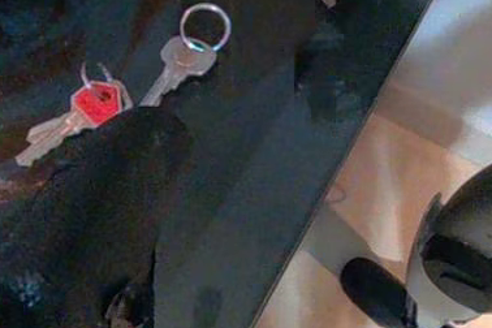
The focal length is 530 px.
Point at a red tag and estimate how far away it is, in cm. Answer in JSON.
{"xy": [99, 103], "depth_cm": 22.9}
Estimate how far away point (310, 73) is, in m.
0.26
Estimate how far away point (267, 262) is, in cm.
21.6
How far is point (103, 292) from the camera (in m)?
0.07
